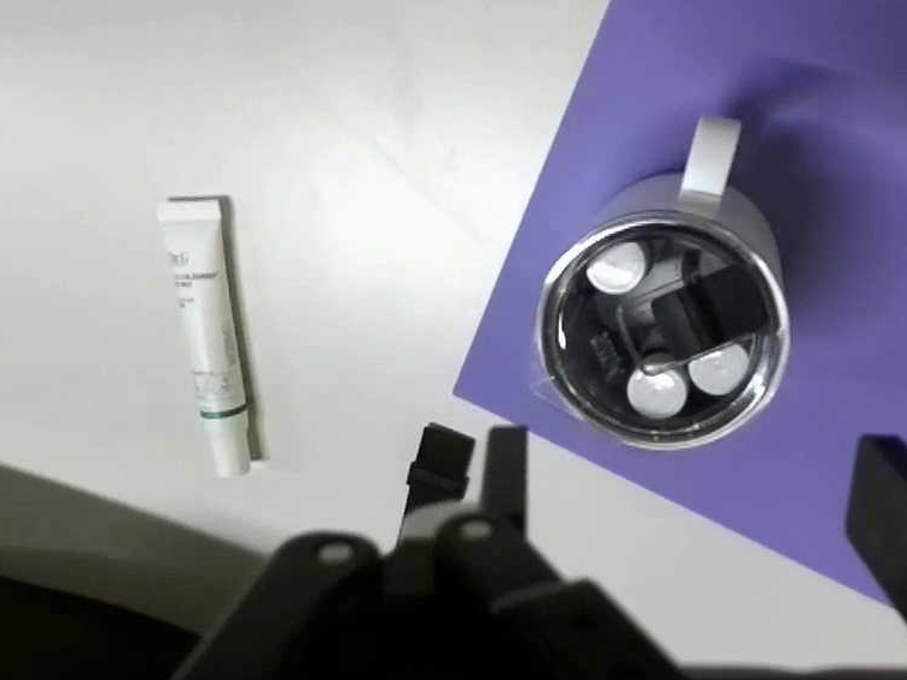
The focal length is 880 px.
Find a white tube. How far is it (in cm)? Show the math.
Pixel: (186, 216)
Opposite edges: (187, 200), (230, 476)
Apparent span = √((230 - 187)² + (476 - 200)²) = 279 px
Real span ≈ 14.2 cm
Distance from the camera = focal length × real span / apparent span = 880 × 14.2 / 279 = 44.8 cm
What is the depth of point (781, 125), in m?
0.360
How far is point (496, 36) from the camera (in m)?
0.373
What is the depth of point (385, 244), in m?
0.417
